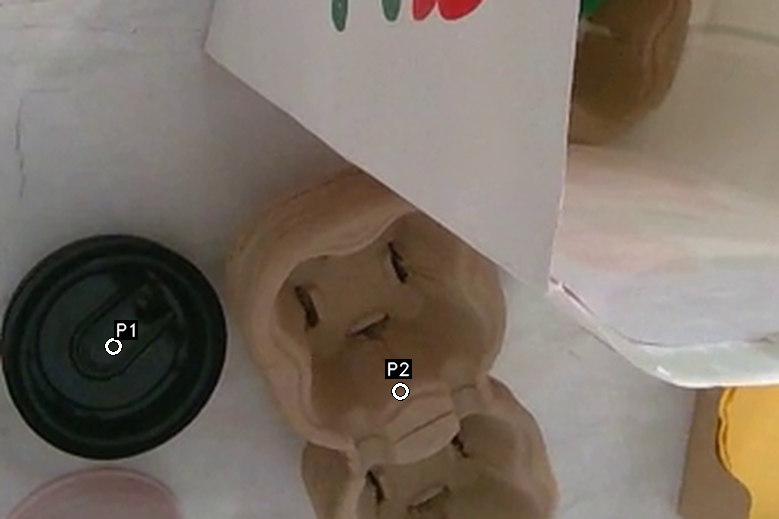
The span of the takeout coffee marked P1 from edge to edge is 9 centimeters.
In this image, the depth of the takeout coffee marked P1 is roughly 38 centimeters.
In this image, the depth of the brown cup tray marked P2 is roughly 38 centimeters.
